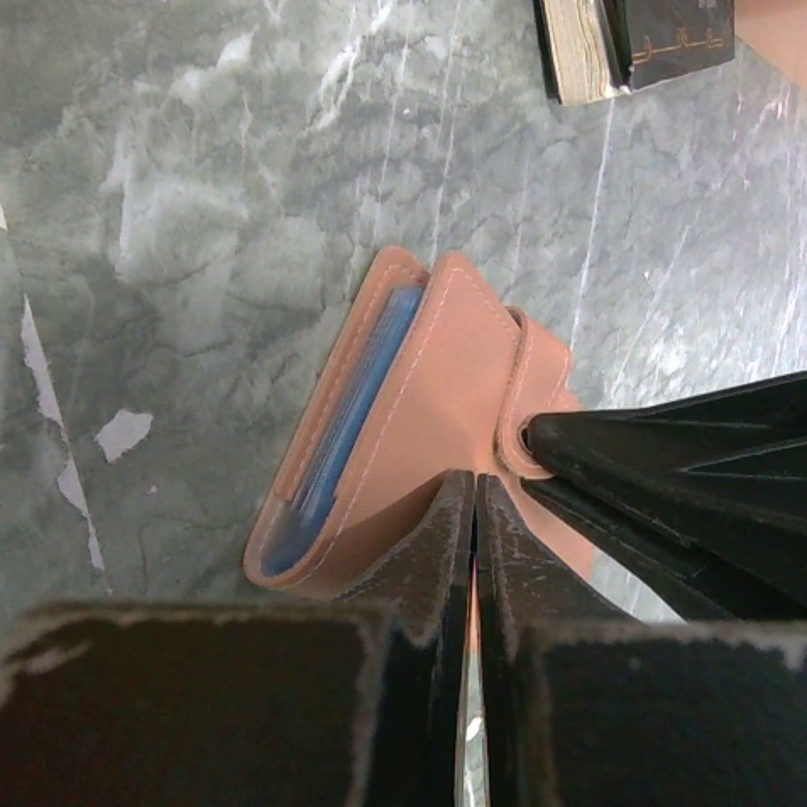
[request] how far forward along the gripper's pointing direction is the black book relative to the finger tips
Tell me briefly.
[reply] 10.0 centimetres forward.
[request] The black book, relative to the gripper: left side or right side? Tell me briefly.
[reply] Easy: right.
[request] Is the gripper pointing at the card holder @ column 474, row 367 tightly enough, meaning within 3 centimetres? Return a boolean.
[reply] true
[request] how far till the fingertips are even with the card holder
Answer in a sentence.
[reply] The card holder is 2.1 centimetres ahead.
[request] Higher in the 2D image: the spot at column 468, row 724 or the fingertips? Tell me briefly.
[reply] In the 2D image, the fingertips appear higher than the spot at column 468, row 724.
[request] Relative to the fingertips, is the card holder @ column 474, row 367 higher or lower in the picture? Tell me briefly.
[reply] The card holder @ column 474, row 367 is higher in the picture.
